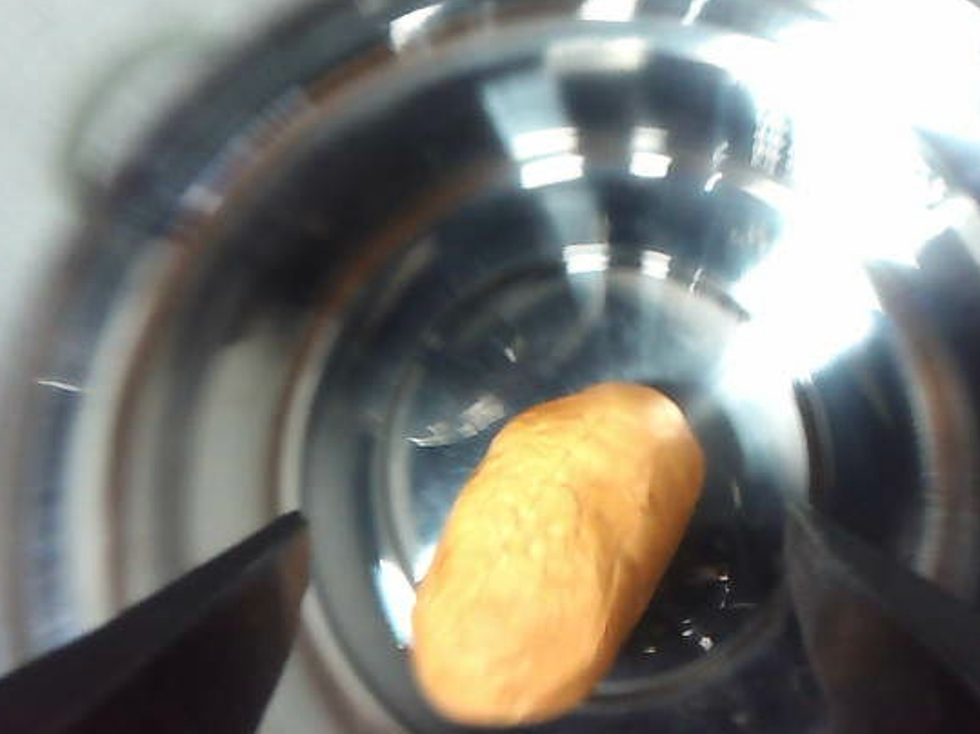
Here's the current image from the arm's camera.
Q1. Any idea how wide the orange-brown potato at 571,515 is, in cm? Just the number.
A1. 4.9

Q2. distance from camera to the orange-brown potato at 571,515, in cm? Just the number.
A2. 17.7

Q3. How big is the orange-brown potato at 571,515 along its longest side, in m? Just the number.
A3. 0.084

